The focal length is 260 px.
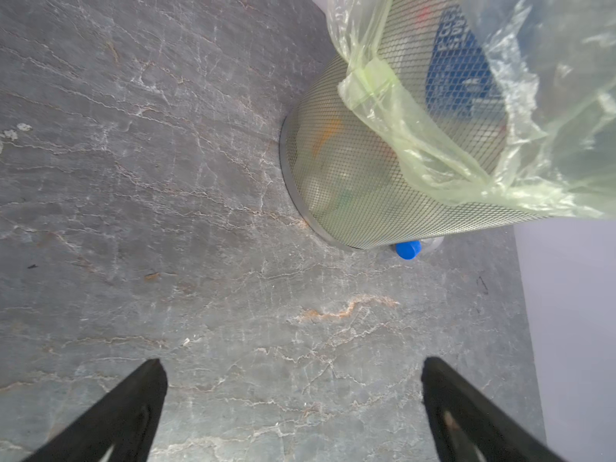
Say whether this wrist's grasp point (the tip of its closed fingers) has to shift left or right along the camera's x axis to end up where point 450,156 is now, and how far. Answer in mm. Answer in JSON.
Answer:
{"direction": "right", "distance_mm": 95}

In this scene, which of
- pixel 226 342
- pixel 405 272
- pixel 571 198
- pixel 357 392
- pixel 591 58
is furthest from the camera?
pixel 405 272

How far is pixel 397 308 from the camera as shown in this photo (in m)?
0.384

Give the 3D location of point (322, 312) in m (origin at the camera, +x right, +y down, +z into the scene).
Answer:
(0.016, 0.087, 0.302)

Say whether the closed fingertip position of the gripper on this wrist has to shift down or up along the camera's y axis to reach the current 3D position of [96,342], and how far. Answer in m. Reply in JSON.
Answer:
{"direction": "down", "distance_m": 0.024}

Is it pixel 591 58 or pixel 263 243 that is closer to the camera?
pixel 591 58

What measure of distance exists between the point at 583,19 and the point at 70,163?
0.297m

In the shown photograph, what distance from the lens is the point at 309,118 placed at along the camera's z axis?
0.278 meters

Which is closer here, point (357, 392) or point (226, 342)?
point (226, 342)

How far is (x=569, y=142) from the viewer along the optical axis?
131 mm

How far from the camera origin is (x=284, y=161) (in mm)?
305

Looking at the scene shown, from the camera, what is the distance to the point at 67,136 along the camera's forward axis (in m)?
0.188

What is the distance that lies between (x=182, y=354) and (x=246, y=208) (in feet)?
0.454

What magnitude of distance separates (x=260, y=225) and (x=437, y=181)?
0.561ft

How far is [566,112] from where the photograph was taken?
4.79 inches

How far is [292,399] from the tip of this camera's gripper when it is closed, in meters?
0.192

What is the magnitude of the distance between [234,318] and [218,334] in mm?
19

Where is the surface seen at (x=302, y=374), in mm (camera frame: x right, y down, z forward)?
(-6, 137, 269)

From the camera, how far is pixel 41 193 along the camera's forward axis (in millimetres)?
172

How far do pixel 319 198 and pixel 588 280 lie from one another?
749mm

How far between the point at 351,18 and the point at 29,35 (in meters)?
0.248

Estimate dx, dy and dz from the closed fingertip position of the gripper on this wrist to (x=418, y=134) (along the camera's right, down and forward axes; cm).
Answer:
(7.8, -10.8, 7.8)

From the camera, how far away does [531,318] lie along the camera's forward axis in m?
0.690

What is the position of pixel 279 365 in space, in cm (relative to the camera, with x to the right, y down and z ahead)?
(-2.8, 12.3, 25.5)

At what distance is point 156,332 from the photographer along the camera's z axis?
0.648ft

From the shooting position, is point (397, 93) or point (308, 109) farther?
point (308, 109)

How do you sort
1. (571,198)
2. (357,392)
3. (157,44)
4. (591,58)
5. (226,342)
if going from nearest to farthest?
(591,58)
(571,198)
(226,342)
(157,44)
(357,392)
